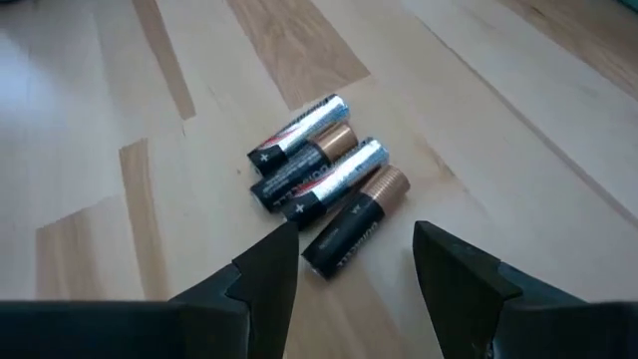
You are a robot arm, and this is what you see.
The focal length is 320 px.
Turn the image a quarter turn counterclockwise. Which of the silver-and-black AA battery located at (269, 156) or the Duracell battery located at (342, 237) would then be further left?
the silver-and-black AA battery

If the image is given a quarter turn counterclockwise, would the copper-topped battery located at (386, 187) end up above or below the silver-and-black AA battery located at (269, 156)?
above

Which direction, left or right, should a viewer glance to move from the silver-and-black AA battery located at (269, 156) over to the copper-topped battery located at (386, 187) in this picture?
right

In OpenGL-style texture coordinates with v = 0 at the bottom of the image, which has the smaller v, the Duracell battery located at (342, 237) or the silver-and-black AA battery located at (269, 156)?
the Duracell battery

